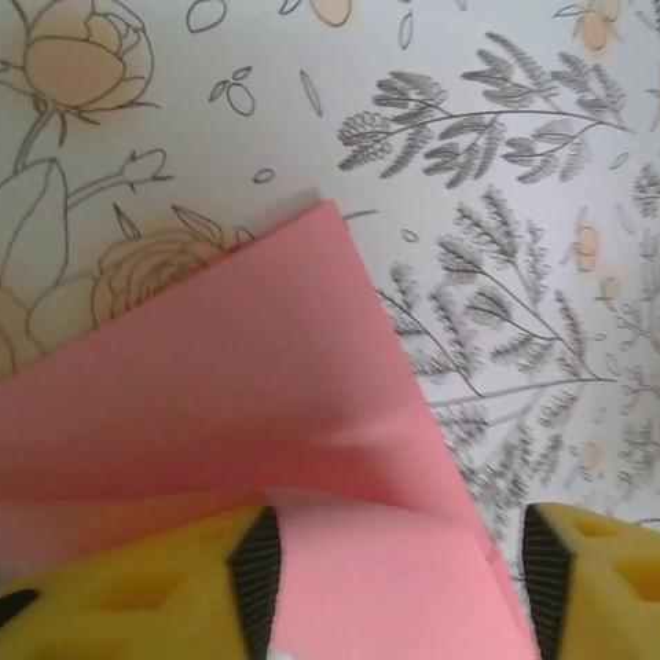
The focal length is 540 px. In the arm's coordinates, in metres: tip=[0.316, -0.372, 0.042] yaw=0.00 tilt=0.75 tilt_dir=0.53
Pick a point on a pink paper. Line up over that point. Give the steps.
Pink paper: at (263, 374)
Going straight down, the gripper lands at: (326, 485)
Offset right in the picture ≈ -0.014 m
Offset up in the picture ≈ 0.025 m
Picture right, in the arm's axes = (cos(yaw), sin(yaw)) = (cos(0.00), sin(0.00)) = (1.000, 0.000)
Picture up, in the arm's axes = (-sin(yaw), cos(yaw)) = (0.000, 1.000)
Move = offset right * picture right + offset up * picture up = -0.014 * (1.000, 0.000) + 0.025 * (0.000, 1.000) = (-0.014, 0.025) m
Goal = tip + move = (0.316, -0.372) + (-0.014, 0.025) = (0.302, -0.347) m
Distance to move = sqrt((-0.014)^2 + 0.025^2) = 0.029 m
Lined up before the move (within 0.02 m)? 0.029 >= 0.02, so no
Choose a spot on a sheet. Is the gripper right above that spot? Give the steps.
Sheet: at (576, 189)
Going straight down, the gripper lands at: (326, 485)
Offset right in the picture ≈ 0.085 m
Offset up in the picture ≈ 0.068 m
Picture right, in the arm's axes = (cos(yaw), sin(yaw)) = (cos(0.00), sin(0.00)) = (1.000, 0.000)
Picture up, in the arm's axes = (-sin(yaw), cos(yaw)) = (0.000, 1.000)
Move = offset right * picture right + offset up * picture up = 0.085 * (1.000, 0.000) + 0.068 * (0.000, 1.000) = (0.085, 0.068) m
Goal = tip + move = (0.316, -0.372) + (0.085, 0.068) = (0.401, -0.304) m
Distance to move = sqrt(0.085^2 + 0.068^2) = 0.109 m
Lined up (within 0.02 m)? 0.109 >= 0.02, so no
